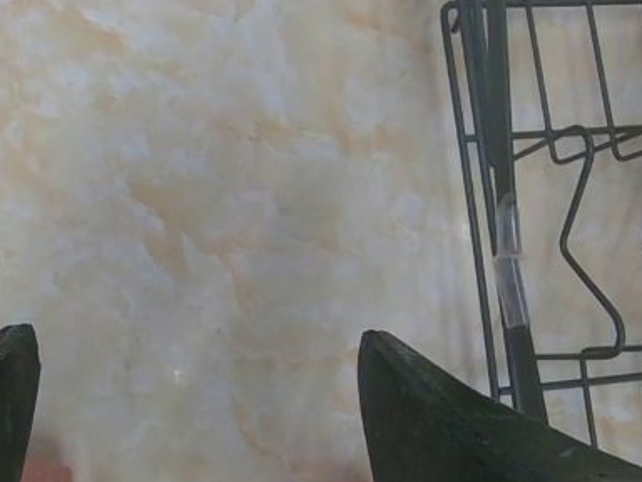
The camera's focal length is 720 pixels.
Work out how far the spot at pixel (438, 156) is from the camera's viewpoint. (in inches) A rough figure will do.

14 inches

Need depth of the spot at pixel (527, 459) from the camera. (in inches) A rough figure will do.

3 inches

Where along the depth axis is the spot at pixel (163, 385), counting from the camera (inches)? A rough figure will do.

12 inches

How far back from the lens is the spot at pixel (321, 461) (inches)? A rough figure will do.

12 inches

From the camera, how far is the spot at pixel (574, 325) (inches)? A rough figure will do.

14 inches

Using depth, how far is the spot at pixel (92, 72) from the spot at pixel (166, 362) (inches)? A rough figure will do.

5 inches

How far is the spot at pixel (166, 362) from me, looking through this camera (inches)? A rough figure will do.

12 inches

